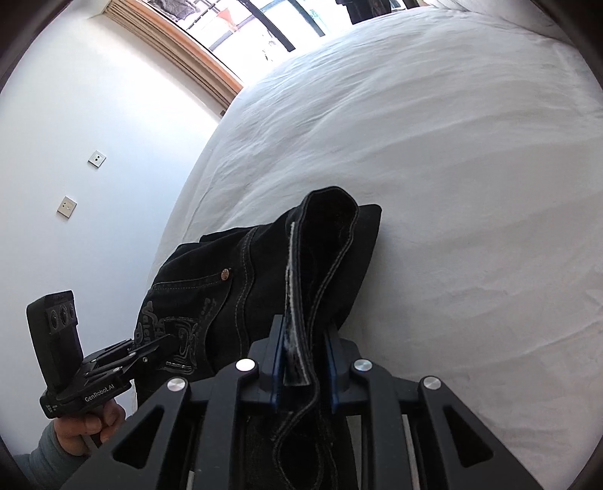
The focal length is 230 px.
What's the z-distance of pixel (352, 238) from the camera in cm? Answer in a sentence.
It's roughly 13.0 centimeters from the lens.

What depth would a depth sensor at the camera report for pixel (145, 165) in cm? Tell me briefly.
113.5 centimeters from the camera.

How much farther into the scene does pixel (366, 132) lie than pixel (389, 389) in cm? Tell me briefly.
Close to 16.4 centimeters.

